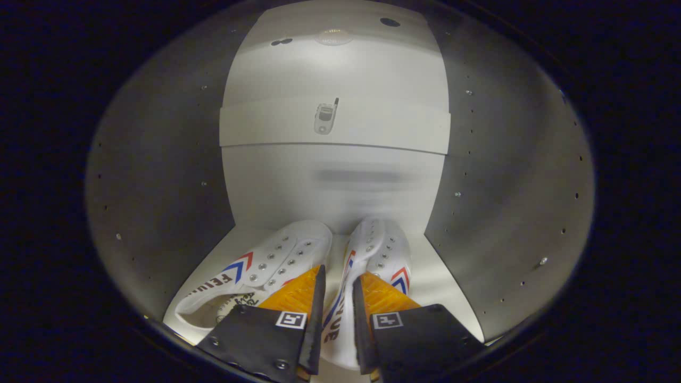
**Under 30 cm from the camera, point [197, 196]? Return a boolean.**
True

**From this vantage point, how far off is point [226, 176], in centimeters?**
22.5 cm.

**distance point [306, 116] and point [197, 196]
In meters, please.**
0.190 m.

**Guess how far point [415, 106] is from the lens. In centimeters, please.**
18.6 cm.

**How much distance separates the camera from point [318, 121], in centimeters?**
19.7 cm.

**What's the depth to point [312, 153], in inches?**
8.5 in.

